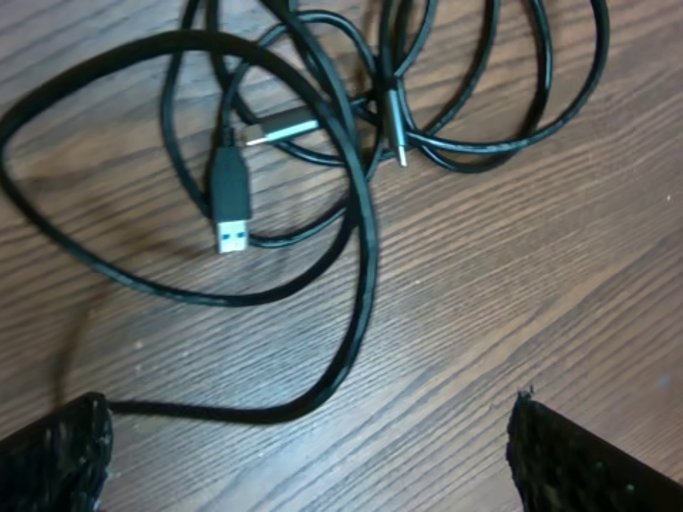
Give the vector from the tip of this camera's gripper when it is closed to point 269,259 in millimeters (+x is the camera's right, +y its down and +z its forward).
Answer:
(-25, -32, 103)

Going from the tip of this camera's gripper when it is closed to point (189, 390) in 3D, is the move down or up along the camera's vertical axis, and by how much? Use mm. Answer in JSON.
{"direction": "down", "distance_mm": 25}

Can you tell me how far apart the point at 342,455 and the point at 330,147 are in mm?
152

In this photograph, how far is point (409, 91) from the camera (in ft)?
0.662

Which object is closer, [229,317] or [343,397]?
[229,317]

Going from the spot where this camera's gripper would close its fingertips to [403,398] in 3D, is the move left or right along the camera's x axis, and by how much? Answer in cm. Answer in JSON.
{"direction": "right", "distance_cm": 3.8}

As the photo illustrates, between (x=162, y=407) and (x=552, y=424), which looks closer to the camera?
(x=552, y=424)

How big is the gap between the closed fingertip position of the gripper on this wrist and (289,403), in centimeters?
12.9

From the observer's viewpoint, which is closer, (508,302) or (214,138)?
(214,138)

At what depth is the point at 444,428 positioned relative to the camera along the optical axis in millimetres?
252

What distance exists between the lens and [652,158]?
25.5 cm

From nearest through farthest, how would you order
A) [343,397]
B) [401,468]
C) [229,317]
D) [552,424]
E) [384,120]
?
[552,424]
[384,120]
[229,317]
[343,397]
[401,468]

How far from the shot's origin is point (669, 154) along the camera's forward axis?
259 mm

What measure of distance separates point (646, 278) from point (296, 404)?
21.3 centimetres

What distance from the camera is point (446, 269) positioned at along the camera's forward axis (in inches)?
9.00

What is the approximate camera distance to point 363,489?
24.4 cm

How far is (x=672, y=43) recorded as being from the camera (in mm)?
242

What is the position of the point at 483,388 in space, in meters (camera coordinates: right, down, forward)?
(0.076, 0.072, 0.254)

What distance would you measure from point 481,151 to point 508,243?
5.4cm

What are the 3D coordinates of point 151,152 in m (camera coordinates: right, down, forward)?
(-0.073, -0.040, 0.173)

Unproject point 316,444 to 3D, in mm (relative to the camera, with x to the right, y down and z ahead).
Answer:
(-13, 93, 228)

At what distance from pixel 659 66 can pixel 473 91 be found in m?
0.113

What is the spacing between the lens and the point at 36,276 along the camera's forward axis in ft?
0.556

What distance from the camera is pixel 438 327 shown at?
0.235 m

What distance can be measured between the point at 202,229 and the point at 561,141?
178 millimetres

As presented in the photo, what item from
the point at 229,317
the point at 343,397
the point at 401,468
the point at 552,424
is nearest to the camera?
the point at 552,424

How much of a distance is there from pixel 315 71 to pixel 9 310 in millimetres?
151
